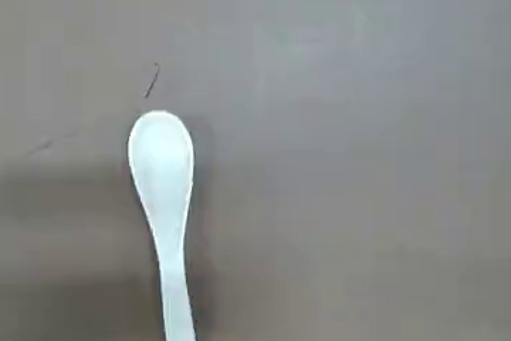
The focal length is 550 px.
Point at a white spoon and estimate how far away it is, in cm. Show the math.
Pixel: (159, 148)
Endpoints: (159, 111), (162, 310)
Span in pixels = √((162 − 159)² + (310 − 111)²) = 199 px
Physical span ≈ 11.2 cm
Depth = focal length × physical span ÷ span in pixels = 550 × 11.2 ÷ 199 = 31.0 cm
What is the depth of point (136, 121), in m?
0.30
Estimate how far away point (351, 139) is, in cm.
31.2
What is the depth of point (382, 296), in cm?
31.9
